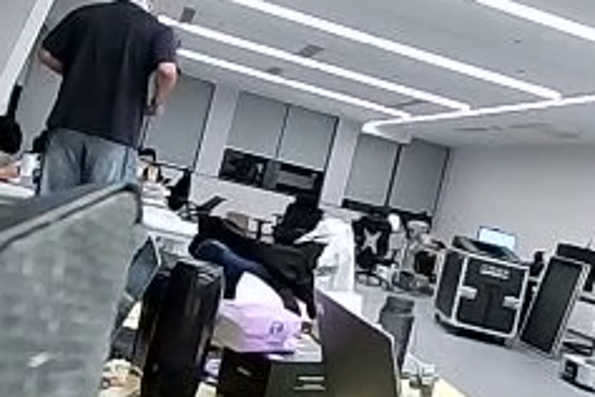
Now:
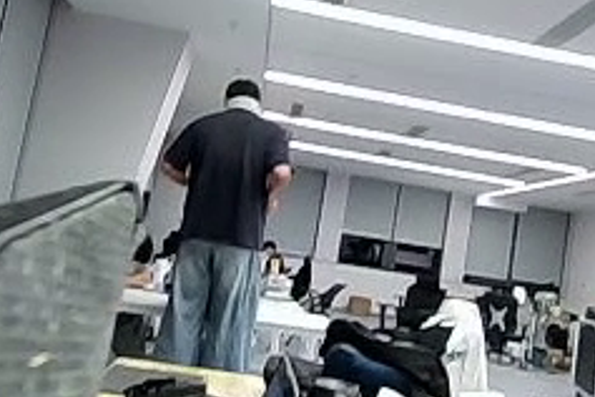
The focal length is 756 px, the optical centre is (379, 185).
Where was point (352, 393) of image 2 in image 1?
[216, 273]
